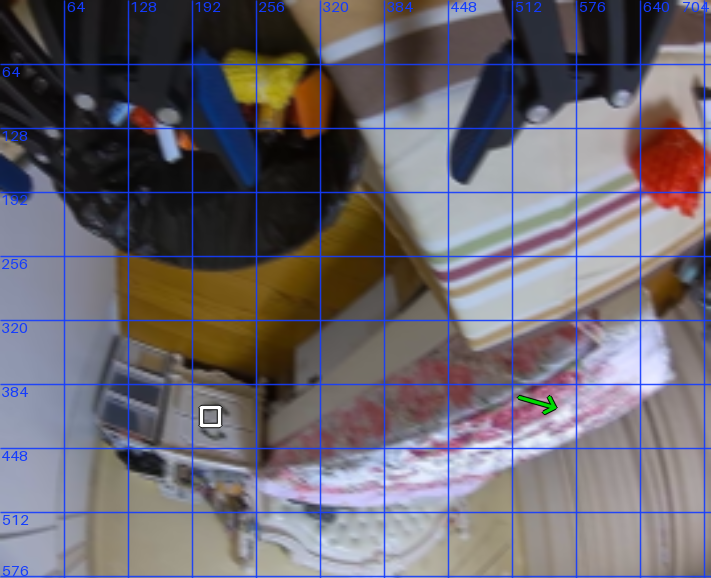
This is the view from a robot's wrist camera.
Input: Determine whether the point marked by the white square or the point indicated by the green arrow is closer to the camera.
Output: The point indicated by the green arrow.
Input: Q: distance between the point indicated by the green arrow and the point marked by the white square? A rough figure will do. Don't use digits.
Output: One hundred forty-seven centimetres.
